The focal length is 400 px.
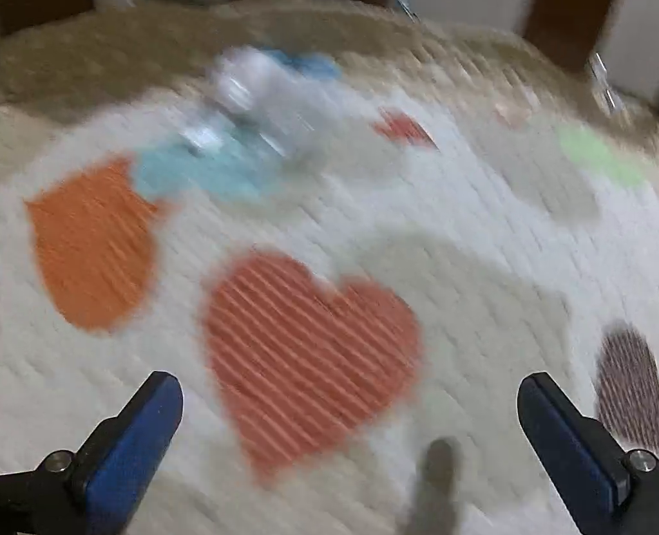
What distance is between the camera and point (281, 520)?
11.6cm

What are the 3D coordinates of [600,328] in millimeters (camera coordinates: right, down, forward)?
(145, 34, 176)

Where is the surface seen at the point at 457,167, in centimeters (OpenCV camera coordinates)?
(8.2, -6.4, 23.8)

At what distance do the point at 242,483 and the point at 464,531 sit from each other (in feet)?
0.27

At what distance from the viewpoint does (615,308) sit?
0.605 feet

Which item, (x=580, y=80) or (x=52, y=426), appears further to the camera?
(x=580, y=80)

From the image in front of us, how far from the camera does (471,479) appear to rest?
129mm

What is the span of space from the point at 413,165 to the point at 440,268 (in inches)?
3.03

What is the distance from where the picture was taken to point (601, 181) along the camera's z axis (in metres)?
0.26

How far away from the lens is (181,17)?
227mm

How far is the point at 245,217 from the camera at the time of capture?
191 millimetres

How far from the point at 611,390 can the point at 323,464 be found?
14.4 cm

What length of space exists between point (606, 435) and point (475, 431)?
75 mm

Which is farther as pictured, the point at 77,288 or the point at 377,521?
the point at 77,288

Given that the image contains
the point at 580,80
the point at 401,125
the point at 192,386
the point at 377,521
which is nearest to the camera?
the point at 377,521

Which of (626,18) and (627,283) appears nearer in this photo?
(627,283)

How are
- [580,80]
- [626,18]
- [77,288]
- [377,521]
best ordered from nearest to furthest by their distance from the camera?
[377,521] < [77,288] < [580,80] < [626,18]

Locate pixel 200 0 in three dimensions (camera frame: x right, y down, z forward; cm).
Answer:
(-40.2, -79.7, 95.0)

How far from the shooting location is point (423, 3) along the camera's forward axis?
125.1 cm

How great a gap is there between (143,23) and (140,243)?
17.8cm

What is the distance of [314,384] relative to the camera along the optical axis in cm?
14.7

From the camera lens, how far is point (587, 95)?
31.7 centimetres

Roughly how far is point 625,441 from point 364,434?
130 mm
